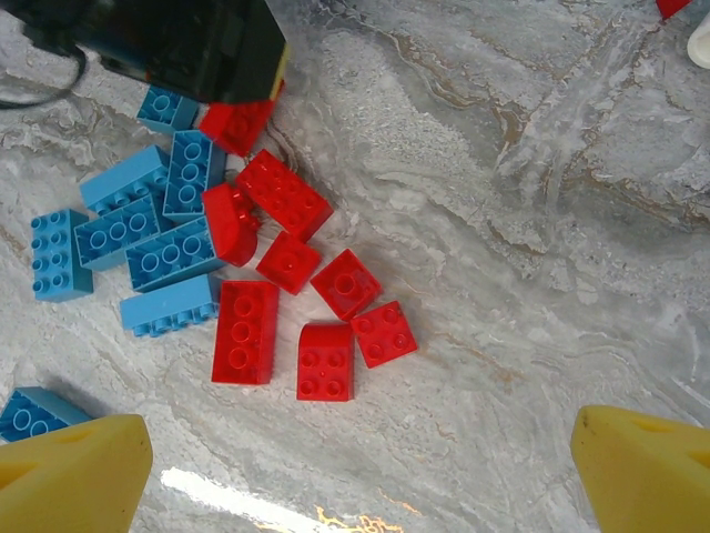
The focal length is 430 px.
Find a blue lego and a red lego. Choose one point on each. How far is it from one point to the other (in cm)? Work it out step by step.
Blue lego: at (62, 280), depth ≈ 30.0 cm
Red lego: at (247, 302), depth ≈ 27.6 cm
Difference across the image ≈ 13.7 cm
Depth difference = 30.0 - 27.6 = 2.4 cm
Straight-line distance = √(difference across the image² + depth difference²) = √(13.7² + 2.4²) = 13.9 cm
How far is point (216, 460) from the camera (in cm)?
27.8
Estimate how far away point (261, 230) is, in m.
0.306
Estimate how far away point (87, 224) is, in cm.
30.7
